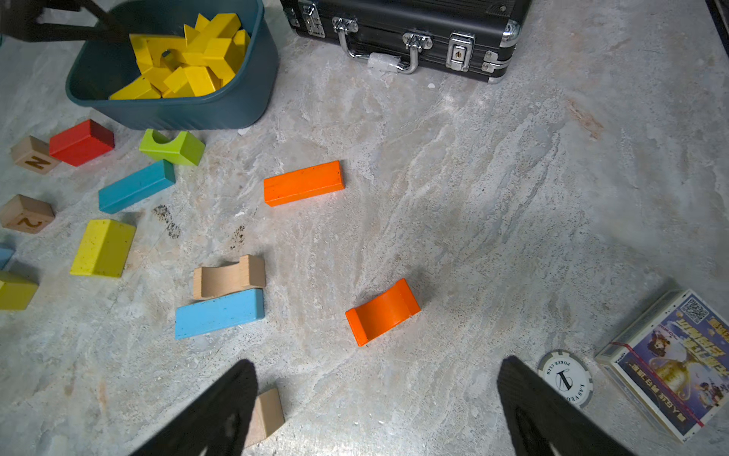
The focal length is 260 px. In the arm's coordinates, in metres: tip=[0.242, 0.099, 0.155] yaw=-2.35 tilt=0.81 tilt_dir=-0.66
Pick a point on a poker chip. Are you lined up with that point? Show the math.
Poker chip: pixel (566, 377)
Spot straight below the gripper: (388, 343)
Error right in the image ≈ 0.148 m
Error up in the image ≈ -0.021 m
Image right, in the arm's axes = (cos(yaw), sin(yaw)) = (cos(-2.35), sin(-2.35)) = (-0.703, -0.711)
Image up, in the arm's axes = (-sin(yaw), cos(yaw)) = (0.711, -0.703)
Move = error right × image right + error up × image up = 0.148 × (-0.703, -0.711) + (-0.021) × (0.711, -0.703) = (-0.119, -0.090) m
New position = tip + move = (0.242, 0.099) + (-0.119, -0.090) = (0.123, 0.009) m
Length of the move = √((-0.119)² + (-0.090)²) = 0.149 m
Lined up (within 0.02 m)? 0.149 ≥ 0.02, so no
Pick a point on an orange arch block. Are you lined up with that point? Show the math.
Orange arch block: pixel (382, 312)
Spot straight below the gripper: (388, 343)
Error right in the image ≈ -0.005 m
Error up in the image ≈ 0.026 m
Image right, in the arm's axes = (cos(yaw), sin(yaw)) = (cos(-2.35), sin(-2.35)) = (-0.703, -0.711)
Image up, in the arm's axes = (-sin(yaw), cos(yaw)) = (0.711, -0.703)
Move = error right × image right + error up × image up = -0.005 × (-0.703, -0.711) + 0.026 × (0.711, -0.703) = (0.022, -0.015) m
New position = tip + move = (0.242, 0.099) + (0.022, -0.015) = (0.264, 0.084) m
Length of the move = √(0.022² + (-0.015)²) = 0.027 m
Lined up (within 0.02 m)? 0.027 ≥ 0.02, so no
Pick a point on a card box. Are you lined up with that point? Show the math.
Card box: pixel (670, 363)
Spot straight below the gripper: (388, 343)
Error right in the image ≈ 0.219 m
Error up in the image ≈ -0.008 m
Image right, in the arm's axes = (cos(yaw), sin(yaw)) = (cos(-2.35), sin(-2.35)) = (-0.703, -0.711)
Image up, in the arm's axes = (-sin(yaw), cos(yaw)) = (0.711, -0.703)
Move = error right × image right + error up × image up = 0.219 × (-0.703, -0.711) + (-0.008) × (0.711, -0.703) = (-0.160, -0.150) m
New position = tip + move = (0.242, 0.099) + (-0.160, -0.150) = (0.082, -0.051) m
Length of the move = √((-0.160)² + (-0.150)²) = 0.219 m
Lined up (within 0.02 m)? 0.219 ≥ 0.02, so no
